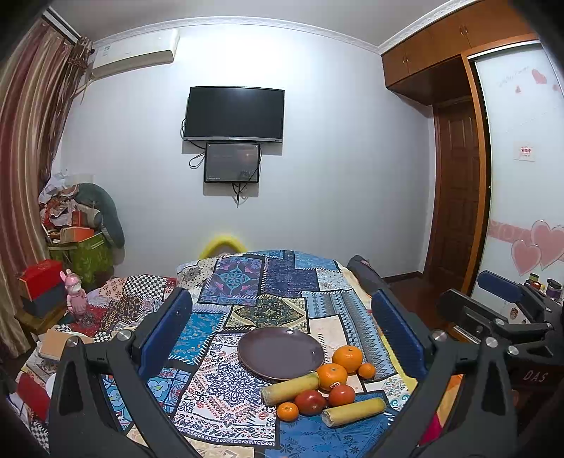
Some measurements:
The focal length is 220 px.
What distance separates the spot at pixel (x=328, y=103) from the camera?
158 centimetres
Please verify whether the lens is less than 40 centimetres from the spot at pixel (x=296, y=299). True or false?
False
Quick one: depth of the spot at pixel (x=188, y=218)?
151 centimetres
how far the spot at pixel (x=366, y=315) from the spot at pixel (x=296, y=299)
24 centimetres
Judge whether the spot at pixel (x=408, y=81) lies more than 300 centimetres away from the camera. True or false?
False
